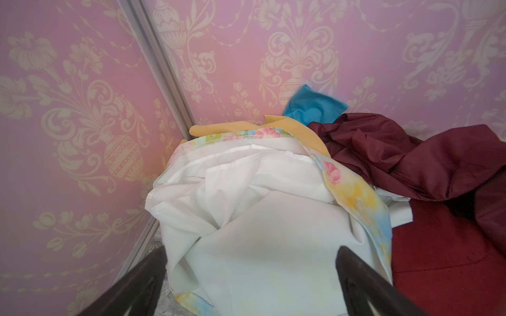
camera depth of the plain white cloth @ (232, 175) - 24.0 cm
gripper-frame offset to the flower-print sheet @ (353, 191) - 14.0 cm to the right, 6.1 cm down, 13.0 cm forward
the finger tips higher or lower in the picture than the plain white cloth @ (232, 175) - lower
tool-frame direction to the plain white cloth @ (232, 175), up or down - down
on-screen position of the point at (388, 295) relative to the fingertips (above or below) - below
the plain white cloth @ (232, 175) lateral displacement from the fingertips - 2.2 cm to the left
